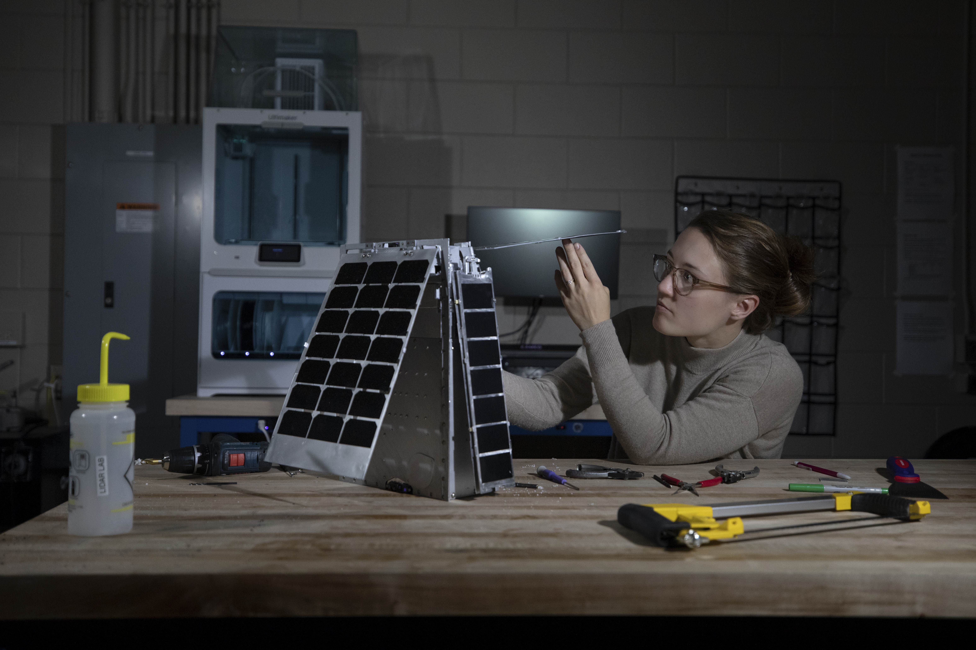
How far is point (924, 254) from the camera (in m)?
2.879
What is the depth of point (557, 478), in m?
1.025
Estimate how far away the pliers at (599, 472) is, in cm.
105.2
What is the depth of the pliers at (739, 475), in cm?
104.2
